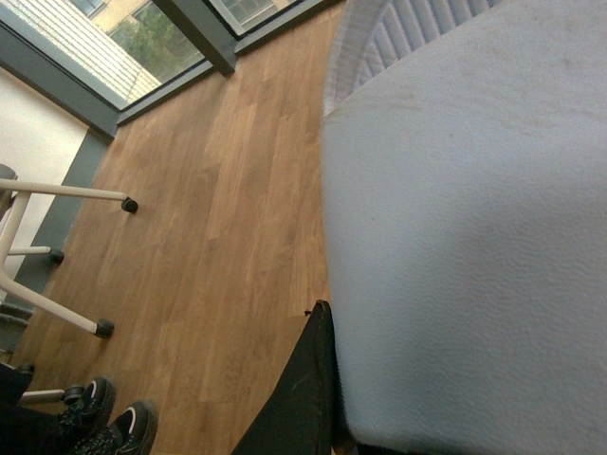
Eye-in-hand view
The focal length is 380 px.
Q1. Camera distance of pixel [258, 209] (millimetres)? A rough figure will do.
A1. 984 millimeters.

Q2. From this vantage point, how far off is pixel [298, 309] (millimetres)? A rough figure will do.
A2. 750 millimeters.

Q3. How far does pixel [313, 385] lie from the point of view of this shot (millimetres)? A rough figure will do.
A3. 67 millimeters.

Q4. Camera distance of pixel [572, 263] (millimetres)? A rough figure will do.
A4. 60 millimeters.

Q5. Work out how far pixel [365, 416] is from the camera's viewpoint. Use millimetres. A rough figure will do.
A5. 67 millimeters.

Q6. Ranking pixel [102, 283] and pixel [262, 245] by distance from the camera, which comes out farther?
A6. Pixel [102, 283].

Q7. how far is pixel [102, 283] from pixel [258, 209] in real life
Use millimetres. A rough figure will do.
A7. 658 millimeters.

